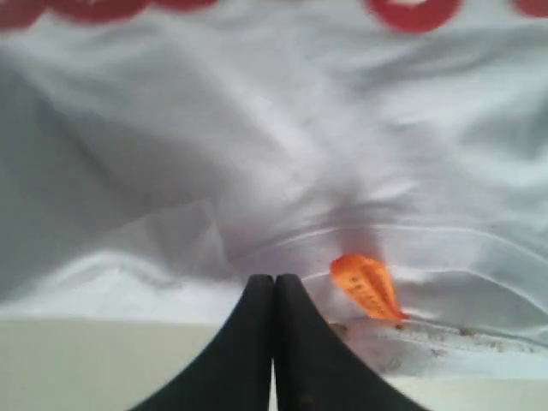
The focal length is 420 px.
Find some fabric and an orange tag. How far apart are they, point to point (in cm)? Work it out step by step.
Fabric: pixel (330, 134), depth: about 17.0 cm
Orange tag: pixel (364, 278), depth: about 16.3 cm
Offset in the image plane: about 5.8 cm
Depth offset = 17.0 - 16.3 = 0.7 cm
Total distance = sqrt(offset in the image plane^2 + depth offset^2) = sqrt(5.8^2 + 0.7^2) = 5.8 cm
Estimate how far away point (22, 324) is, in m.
0.210
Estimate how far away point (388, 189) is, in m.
0.174
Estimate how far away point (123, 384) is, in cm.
21.5
